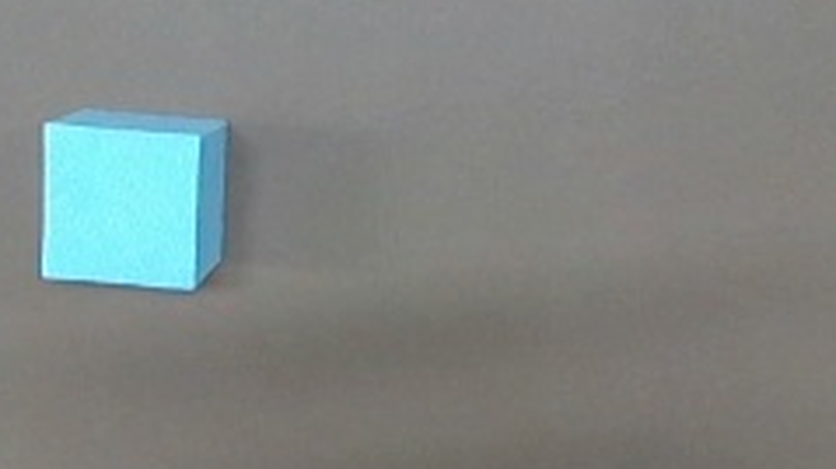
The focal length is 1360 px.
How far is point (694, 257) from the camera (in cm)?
56.8
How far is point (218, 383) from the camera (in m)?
0.584
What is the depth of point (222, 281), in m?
0.574
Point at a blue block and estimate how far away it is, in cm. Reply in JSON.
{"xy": [134, 180], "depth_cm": 50.8}
